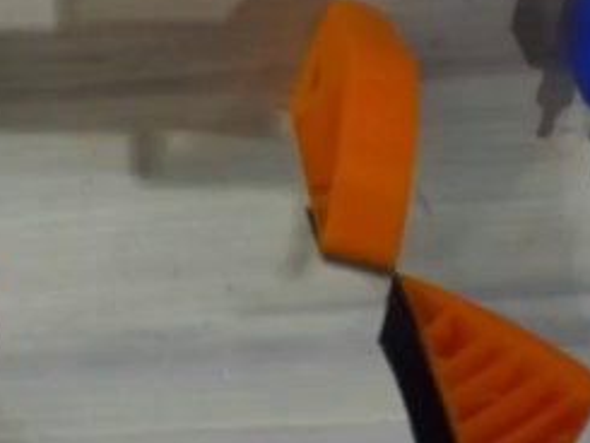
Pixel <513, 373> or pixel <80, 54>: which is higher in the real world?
pixel <513, 373>
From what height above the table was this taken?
10.8 inches
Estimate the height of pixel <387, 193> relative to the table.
3.3 inches
